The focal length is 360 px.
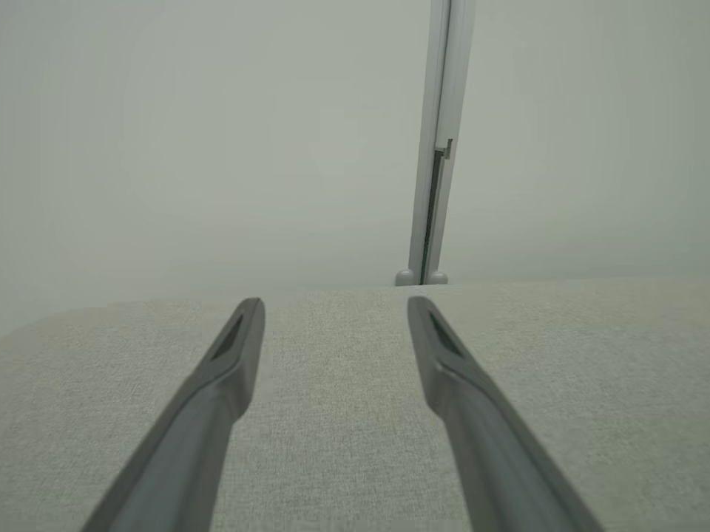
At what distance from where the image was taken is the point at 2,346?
1.193ft

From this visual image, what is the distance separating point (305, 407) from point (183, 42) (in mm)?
607

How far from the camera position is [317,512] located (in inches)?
7.70

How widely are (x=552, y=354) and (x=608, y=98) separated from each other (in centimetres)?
57.6

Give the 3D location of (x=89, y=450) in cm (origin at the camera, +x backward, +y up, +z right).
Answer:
(-23.0, -12.5, -17.9)

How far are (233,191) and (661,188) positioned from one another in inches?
33.39

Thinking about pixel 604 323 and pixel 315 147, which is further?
pixel 315 147

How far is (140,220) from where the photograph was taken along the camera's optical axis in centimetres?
69.1

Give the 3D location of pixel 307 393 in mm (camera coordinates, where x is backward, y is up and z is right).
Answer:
(-277, -99, -37)

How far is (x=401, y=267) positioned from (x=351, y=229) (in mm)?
142

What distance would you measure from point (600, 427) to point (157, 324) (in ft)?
1.332

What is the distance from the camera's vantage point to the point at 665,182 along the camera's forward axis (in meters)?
0.734

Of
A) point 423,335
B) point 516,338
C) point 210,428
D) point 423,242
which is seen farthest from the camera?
point 423,242

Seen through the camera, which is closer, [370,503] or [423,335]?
[423,335]

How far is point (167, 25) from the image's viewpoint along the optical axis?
56.6 cm

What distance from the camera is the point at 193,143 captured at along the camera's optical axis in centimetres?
64.2

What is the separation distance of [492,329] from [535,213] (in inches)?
18.74

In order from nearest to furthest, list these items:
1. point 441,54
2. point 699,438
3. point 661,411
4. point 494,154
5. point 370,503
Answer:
point 370,503 < point 699,438 < point 661,411 < point 441,54 < point 494,154

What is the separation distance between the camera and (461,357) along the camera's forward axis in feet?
0.267

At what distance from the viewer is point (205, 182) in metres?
0.674

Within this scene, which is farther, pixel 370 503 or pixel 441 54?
pixel 441 54

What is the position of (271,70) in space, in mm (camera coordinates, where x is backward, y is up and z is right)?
(-607, 324, -139)

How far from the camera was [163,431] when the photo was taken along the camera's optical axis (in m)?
0.061
